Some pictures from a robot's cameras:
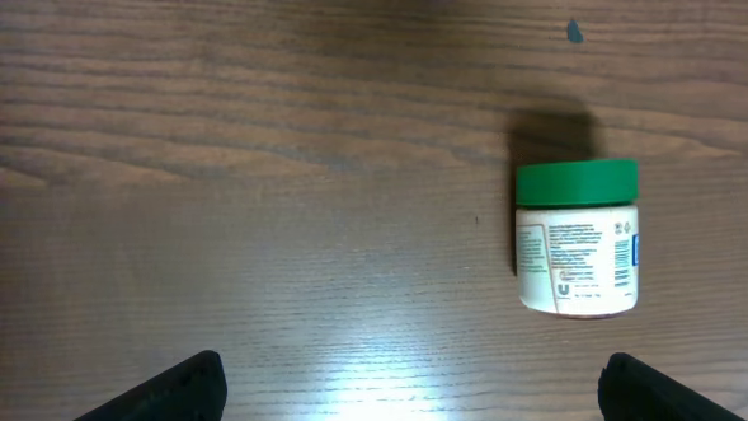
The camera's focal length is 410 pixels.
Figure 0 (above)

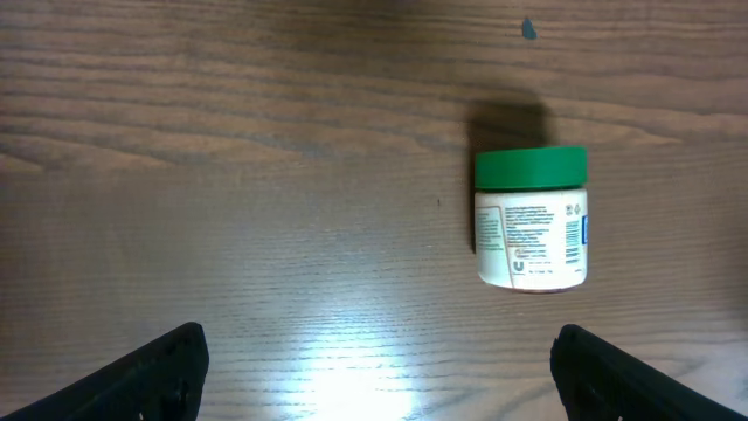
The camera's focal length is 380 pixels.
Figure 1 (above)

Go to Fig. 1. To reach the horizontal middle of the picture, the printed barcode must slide left.
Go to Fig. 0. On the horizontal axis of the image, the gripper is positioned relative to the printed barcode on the left.
